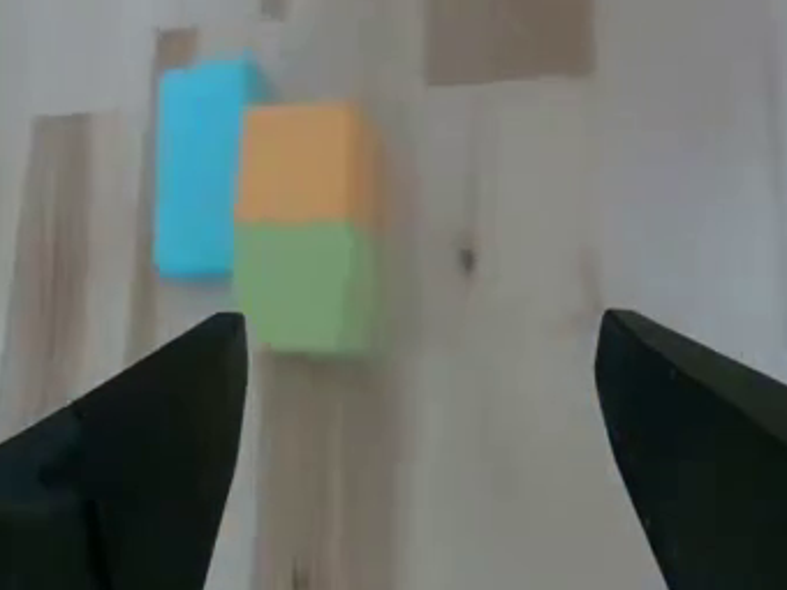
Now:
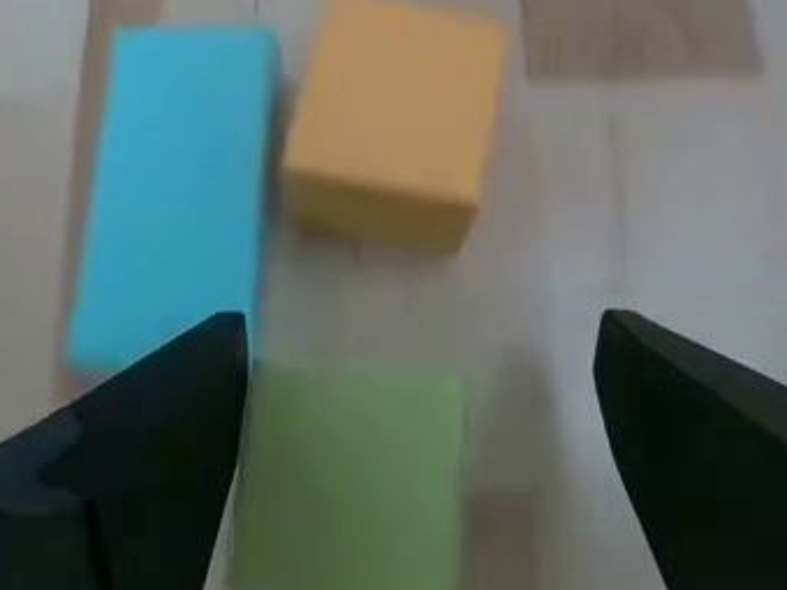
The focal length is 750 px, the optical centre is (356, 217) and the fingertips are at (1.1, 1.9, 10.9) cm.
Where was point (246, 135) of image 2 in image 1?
[233, 151]
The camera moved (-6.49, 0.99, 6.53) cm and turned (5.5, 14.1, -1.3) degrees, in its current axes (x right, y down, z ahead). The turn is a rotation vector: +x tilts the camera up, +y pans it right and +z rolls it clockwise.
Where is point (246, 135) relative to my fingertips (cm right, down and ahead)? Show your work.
In image 1: (233, 151)
Lens distortion: small
With the camera's turn undone = (233, 151) rotated by (-5.5, -14.1, 1.3) degrees = (33, 216)
Disparity in x = 33 - 246 = -213 px
Pixels from centre = 33 - 356 = -323 px
Depth = (focal length × move right - pixels from centre × move ahead) / disparity = (750 × (-6.49) - (-323) × 6.53) / (-213) = (-4867.5 - (-2109.19)) / (-213) = -2758.31 / (-213) = 12.9 cm
Right of the camera = (x - centre x) × depth / focal length = (246 - 356) × 12.9 / 750 = -1.9 cm
Down from the camera = (y - centre y) × depth / focal length = (135 - 217) × 12.9 / 750 = -1.4 cm
From the fingertips = (right, down, depth) - fingertips = (-1.9, -1.4, 12.9) - (1.1, 1.9, 10.9) = (-3.0, -3.3, 2.0) cm
Between the fingers? no
